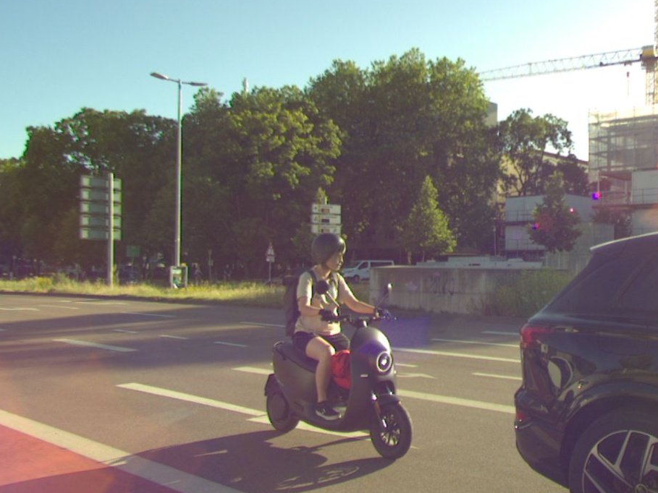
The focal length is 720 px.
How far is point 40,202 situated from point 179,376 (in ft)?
268

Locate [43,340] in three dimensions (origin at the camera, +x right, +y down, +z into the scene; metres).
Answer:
(-5.48, 1.79, 15.44)

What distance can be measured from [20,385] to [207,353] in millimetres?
3265

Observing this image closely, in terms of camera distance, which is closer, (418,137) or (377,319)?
(377,319)

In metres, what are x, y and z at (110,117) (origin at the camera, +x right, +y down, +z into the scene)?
(-22.05, -13.00, 80.28)

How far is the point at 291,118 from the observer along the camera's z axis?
220 ft

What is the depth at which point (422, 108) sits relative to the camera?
77.9m

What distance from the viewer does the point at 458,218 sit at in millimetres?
78166

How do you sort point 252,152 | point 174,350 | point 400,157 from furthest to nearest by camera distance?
point 400,157 > point 252,152 > point 174,350

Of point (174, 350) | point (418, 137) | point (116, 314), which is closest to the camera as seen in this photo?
point (174, 350)

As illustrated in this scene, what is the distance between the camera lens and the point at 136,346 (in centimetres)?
1354

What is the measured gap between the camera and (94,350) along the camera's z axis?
43.4ft

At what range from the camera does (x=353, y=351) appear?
595 cm

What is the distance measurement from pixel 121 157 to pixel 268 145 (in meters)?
22.6

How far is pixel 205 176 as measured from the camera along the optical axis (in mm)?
66012

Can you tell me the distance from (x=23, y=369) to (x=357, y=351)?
23.0ft

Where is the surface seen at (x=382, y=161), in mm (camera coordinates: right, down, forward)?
(5667, -8546, 75143)

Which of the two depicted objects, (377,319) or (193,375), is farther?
(193,375)

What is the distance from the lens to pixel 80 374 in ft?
34.1

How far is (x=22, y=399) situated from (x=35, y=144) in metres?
83.9

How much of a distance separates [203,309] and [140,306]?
12.8 ft

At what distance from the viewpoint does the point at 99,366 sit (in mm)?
11181

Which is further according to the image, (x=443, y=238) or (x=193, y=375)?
(x=443, y=238)
